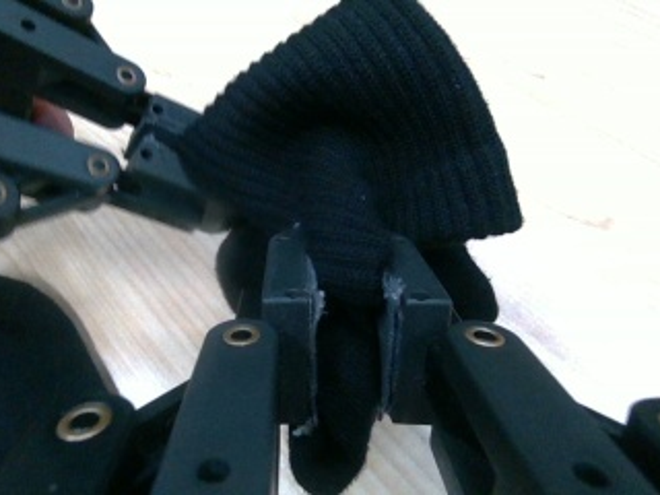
How far does the spot at (246,322) lie from the point of view of this shot?
Close to 0.070 meters.
What's the depth of the spot at (252,256) in this frame?
Roughly 0.105 meters.
Range to the spot at (419,174)?
Close to 0.092 meters.
For this image, is the spot at (555,83) less than 0.4 meters away from the camera? Yes or no?
yes
How much is the distance from the spot at (419,174) to the spot at (572,254)?
Close to 0.141 meters.
